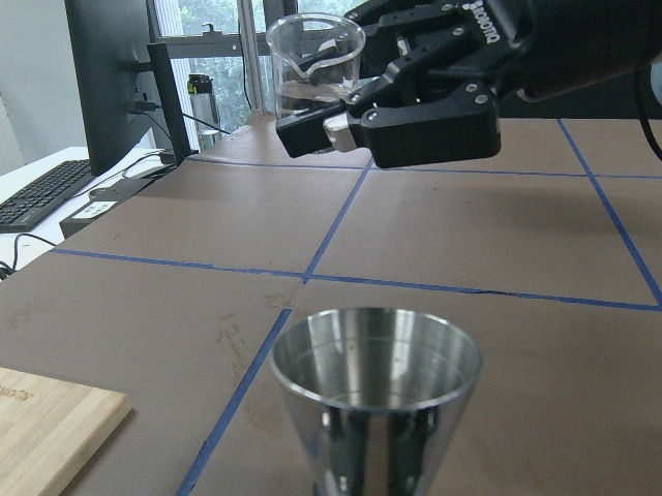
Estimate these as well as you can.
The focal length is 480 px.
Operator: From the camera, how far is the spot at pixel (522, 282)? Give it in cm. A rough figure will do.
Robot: 57 cm.
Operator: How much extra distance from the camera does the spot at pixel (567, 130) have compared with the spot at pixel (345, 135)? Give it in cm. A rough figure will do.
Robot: 86 cm.
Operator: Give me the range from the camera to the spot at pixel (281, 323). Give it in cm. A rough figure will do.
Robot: 52 cm.
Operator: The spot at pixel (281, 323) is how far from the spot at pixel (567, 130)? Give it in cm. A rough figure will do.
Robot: 89 cm.
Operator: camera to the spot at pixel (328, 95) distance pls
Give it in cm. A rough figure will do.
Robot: 23 cm.
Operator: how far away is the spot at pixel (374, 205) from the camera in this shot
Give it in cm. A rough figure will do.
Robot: 79 cm.
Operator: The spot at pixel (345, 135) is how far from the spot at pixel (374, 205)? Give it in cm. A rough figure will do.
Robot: 57 cm.
